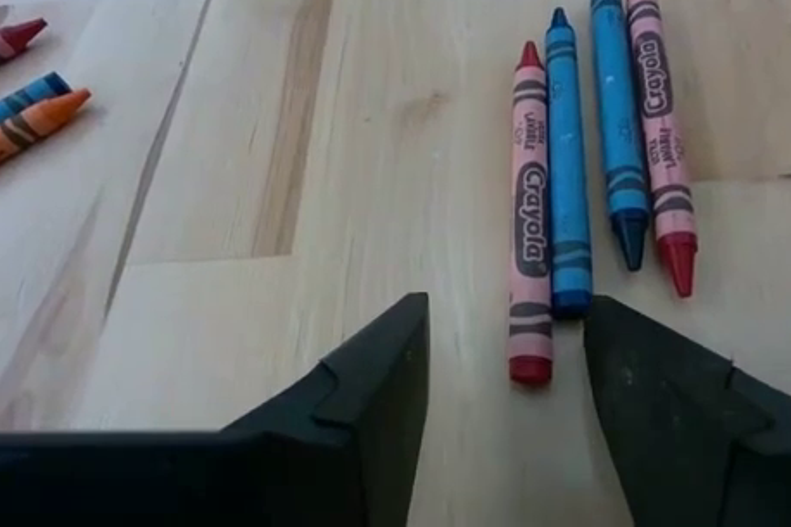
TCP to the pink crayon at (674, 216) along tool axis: 16 mm.
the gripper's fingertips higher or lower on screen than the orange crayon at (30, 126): Lower.
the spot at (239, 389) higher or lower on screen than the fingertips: Lower.
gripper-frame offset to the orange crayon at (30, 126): Left: 134 mm; up: 26 mm; forward: 63 mm.
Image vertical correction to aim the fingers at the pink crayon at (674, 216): Up.
